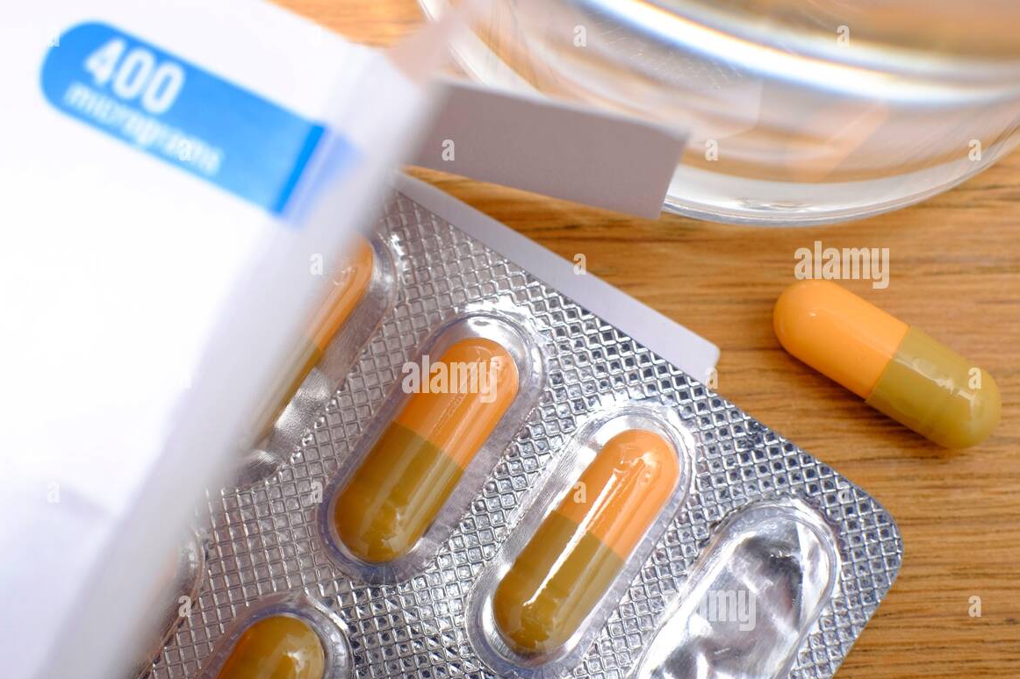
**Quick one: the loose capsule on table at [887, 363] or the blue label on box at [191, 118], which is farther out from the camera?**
loose capsule on table

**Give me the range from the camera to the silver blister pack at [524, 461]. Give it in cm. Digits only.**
9.3

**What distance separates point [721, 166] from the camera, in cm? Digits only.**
9.6

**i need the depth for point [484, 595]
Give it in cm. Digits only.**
9.3

